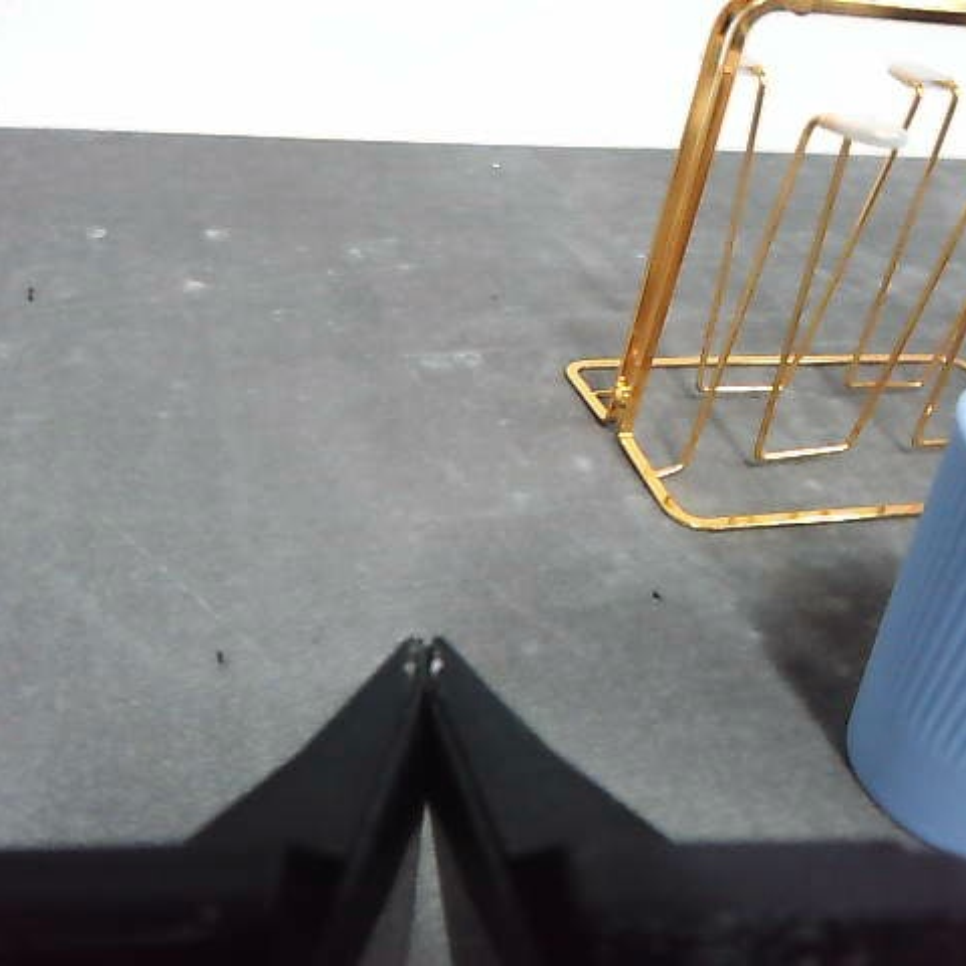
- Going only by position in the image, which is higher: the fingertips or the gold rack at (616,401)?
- The gold rack at (616,401)
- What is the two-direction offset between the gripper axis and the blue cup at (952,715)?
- Right by 13 cm, then down by 6 cm
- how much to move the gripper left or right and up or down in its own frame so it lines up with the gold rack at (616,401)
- Right by 8 cm, then down by 3 cm
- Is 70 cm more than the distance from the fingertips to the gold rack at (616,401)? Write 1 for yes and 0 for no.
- 1
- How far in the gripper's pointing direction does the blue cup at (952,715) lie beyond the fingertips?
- 7 cm
